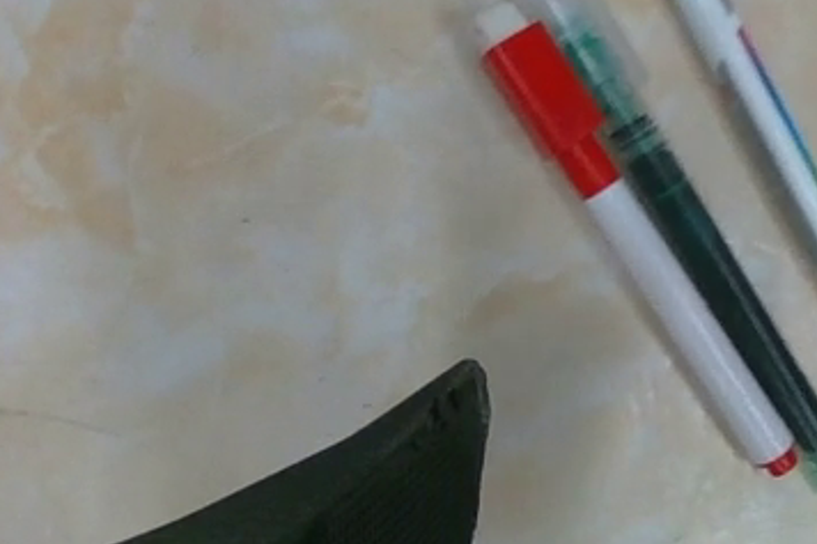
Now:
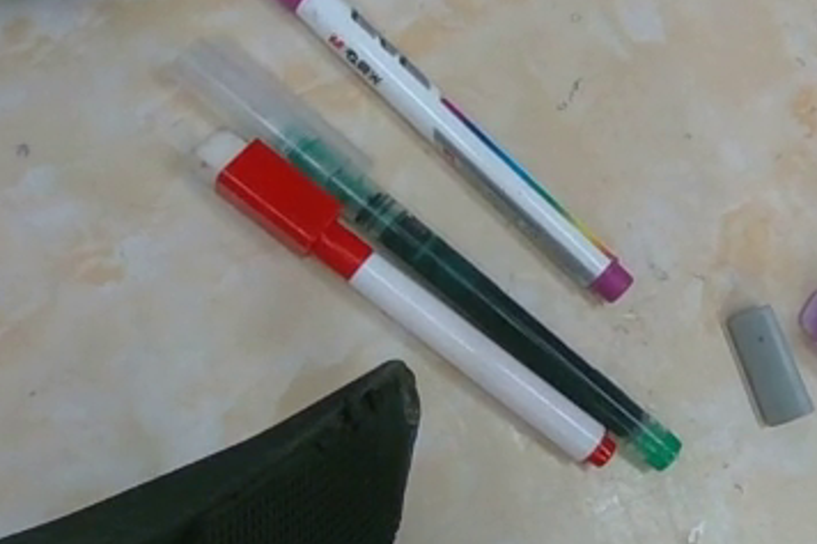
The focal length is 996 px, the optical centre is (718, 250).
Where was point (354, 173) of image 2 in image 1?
[625, 86]
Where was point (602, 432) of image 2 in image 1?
[789, 441]
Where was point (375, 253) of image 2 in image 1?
[620, 179]
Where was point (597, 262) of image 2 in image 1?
out of view
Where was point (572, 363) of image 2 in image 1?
[782, 360]
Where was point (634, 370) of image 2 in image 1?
out of view
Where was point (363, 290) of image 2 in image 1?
[597, 214]
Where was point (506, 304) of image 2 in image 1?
[735, 275]
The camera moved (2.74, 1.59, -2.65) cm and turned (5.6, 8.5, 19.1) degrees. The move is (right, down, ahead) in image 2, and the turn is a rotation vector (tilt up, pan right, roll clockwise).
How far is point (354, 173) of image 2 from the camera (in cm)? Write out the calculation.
Match in image 1: (625, 86)
Lens distortion: small
Without the rotation = (625, 86) rotated by (-5.6, -8.5, -19.1) degrees = (443, 245)
Parallax in x = 443 - 354 = 89 px
Pixels from centre = 443 - 718 = -275 px
Depth = (focal length * move right - pixels from centre * move ahead) / parallax = (996 * 2.74 - (-275) * (-2.65)) / 89 = (2729.04 - 728.75) / 89 = 2000.29 / 89 = 22.5 cm
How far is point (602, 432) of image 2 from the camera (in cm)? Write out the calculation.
Match in image 1: (789, 441)
Lens distortion: small
Without the rotation = (789, 441) rotated by (-5.6, -8.5, -19.1) degrees = (720, 531)
Parallax in x = 720 - 602 = 118 px
Pixels from centre = 720 - 718 = 2 px
Depth = (focal length * move right - pixels from centre * move ahead) / parallax = (996 * 2.74 - 2 * (-2.65)) / 118 = (2729.04 - (-5.3)) / 118 = 2734.34 / 118 = 23.2 cm
